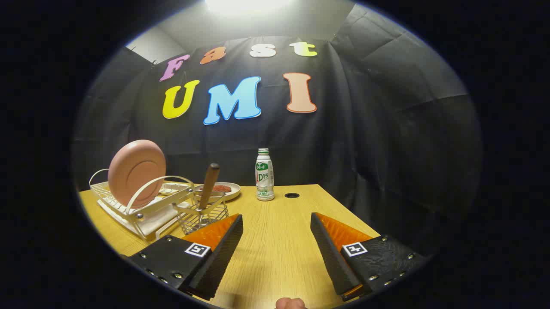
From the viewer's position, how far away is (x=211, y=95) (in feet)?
2.191

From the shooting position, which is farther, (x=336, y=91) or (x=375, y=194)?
(x=336, y=91)

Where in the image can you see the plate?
(136, 172)

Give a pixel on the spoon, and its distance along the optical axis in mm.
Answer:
[209,180], 142 mm

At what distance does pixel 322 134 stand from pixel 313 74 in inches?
17.40

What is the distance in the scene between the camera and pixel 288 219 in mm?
302

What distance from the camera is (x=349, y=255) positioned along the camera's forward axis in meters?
0.056

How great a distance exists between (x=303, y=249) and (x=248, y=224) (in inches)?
5.62

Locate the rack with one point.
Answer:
(142, 206)

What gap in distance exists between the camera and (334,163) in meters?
0.679

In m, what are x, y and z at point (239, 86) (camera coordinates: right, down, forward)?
(-0.224, -0.472, 0.662)

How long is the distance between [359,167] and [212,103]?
0.902 metres

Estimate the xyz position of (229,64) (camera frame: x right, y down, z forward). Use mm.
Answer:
(-328, -722, 667)

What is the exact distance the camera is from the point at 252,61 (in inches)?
26.20

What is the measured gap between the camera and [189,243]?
0.065 m

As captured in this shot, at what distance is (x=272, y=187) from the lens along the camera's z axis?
454mm

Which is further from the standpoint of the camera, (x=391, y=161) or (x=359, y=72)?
(x=359, y=72)

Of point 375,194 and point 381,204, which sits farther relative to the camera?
point 375,194

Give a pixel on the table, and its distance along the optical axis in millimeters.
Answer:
(279,240), 210 millimeters

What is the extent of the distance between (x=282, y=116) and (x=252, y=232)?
588 millimetres

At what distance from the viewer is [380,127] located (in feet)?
1.681

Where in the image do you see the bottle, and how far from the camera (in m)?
[264,175], 0.433 m
